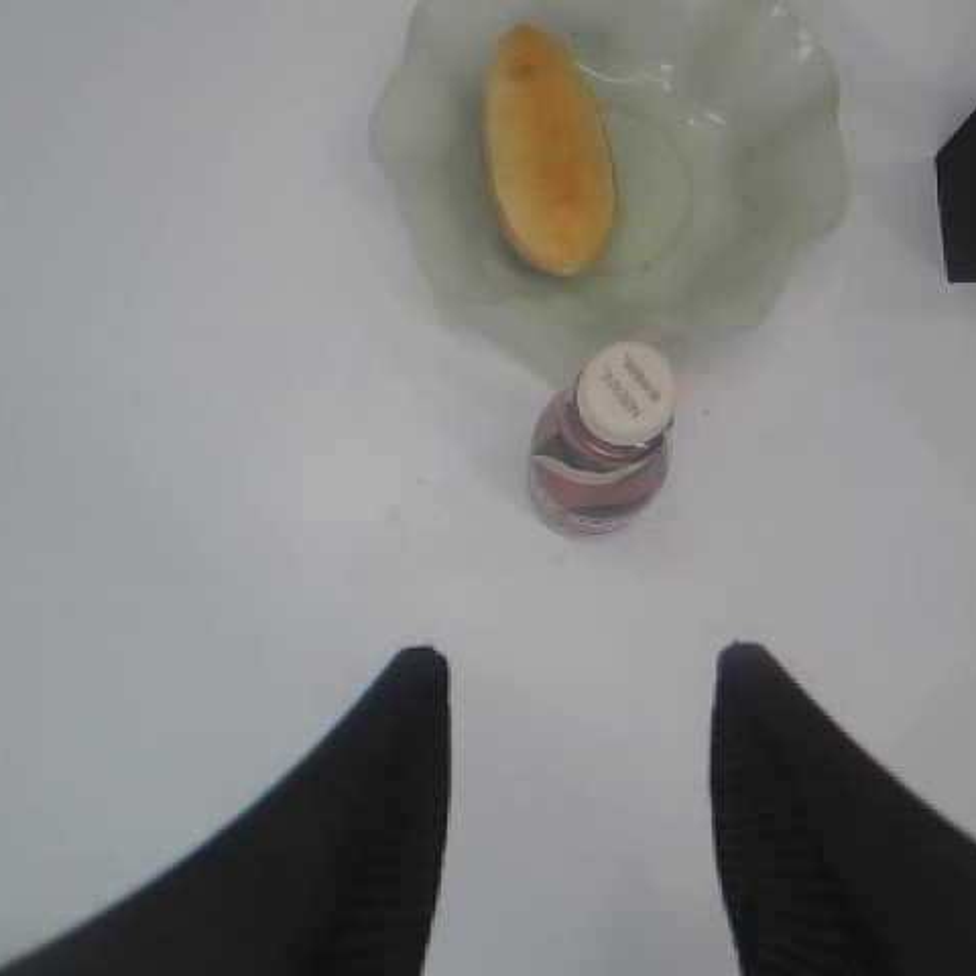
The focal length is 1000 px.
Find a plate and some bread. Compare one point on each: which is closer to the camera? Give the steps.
Plate: at (718, 92), depth ≈ 50.9 cm
Bread: at (543, 123), depth ≈ 44.5 cm
Depths: 44.5 < 50.9
Answer: bread
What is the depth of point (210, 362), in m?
0.478
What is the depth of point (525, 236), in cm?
44.6
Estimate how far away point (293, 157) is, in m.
0.502
